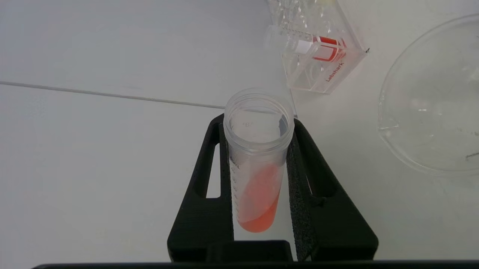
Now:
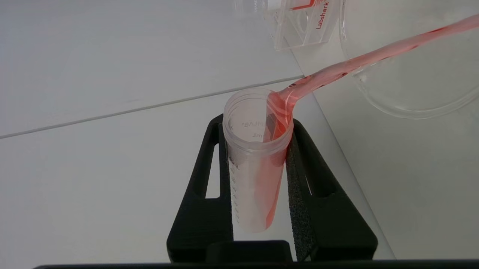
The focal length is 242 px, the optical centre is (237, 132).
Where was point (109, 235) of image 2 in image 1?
[71, 218]
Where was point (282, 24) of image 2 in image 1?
[301, 67]
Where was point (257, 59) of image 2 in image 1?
[259, 88]
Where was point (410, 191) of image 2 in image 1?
hidden
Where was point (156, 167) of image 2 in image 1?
[141, 159]
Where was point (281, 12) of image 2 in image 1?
[304, 58]
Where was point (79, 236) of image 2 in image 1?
[34, 211]
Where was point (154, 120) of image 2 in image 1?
[150, 113]
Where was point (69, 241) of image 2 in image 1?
[21, 214]
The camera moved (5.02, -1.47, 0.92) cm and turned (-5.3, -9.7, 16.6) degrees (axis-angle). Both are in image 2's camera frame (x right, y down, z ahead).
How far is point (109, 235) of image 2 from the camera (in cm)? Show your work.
In image 1: (71, 218)
Lens distortion: small
With the camera's turn undone = (71, 218) rotated by (5.3, 9.7, -16.6) degrees = (153, 221)
Parallax in x = 153 - 109 = 44 px
Pixels from centre = 153 - 237 = -84 px
Depth = (focal length * move right - pixels from centre * move ahead) / parallax = (242 * 5.02 - (-84) * 0.92) / 44 = (1214.84 - (-77.28)) / 44 = 1292.12 / 44 = 29.4 cm
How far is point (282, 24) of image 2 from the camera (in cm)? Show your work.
In image 1: (301, 67)
Lens distortion: small
With the camera's turn undone = (301, 67) rotated by (5.3, 9.7, -16.6) degrees = (323, 15)
Parallax in x = 323 - 282 = 41 px
Pixels from centre = 323 - 237 = 86 px
Depth = (focal length * move right - pixels from centre * move ahead) / parallax = (242 * 5.02 - 86 * 0.92) / 41 = (1214.84 - 79.12) / 41 = 1135.72 / 41 = 27.7 cm
